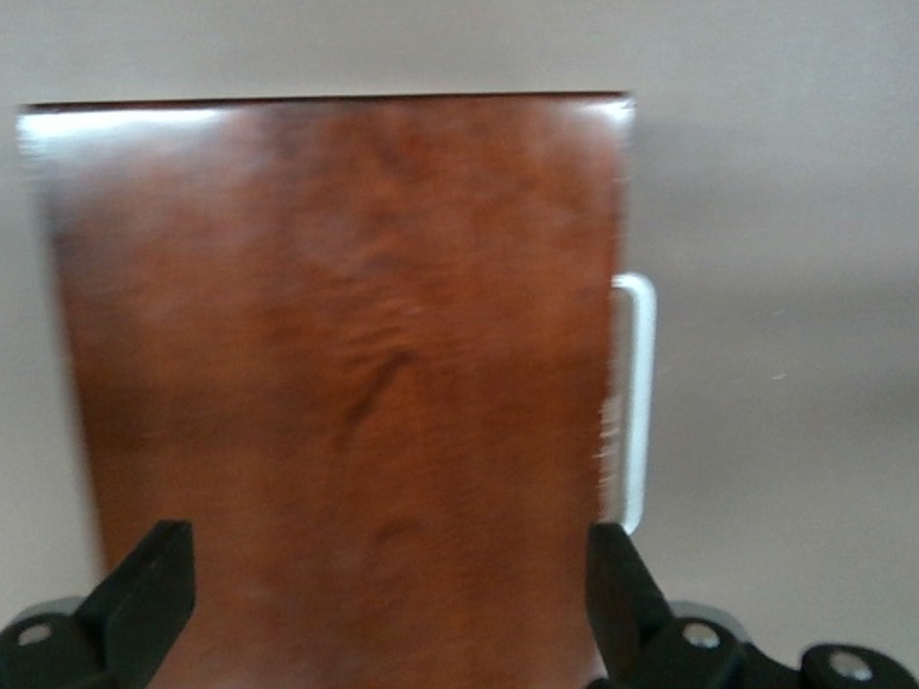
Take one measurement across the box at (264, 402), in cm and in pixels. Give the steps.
Actual span: about 25.0 cm
Edge pixels: (77, 402), (606, 402)
Apparent span = 606 - 77 = 529 px
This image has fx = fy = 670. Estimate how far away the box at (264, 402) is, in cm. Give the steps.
Distance = focal length * actual span / apparent span = 670 * 25.0 / 529 = 31.7 cm
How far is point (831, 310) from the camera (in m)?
0.537
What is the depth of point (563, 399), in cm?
32.0
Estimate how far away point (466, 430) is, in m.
0.322
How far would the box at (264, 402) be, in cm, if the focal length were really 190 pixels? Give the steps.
Distance = focal length * actual span / apparent span = 190 * 25.0 / 529 = 9.0 cm
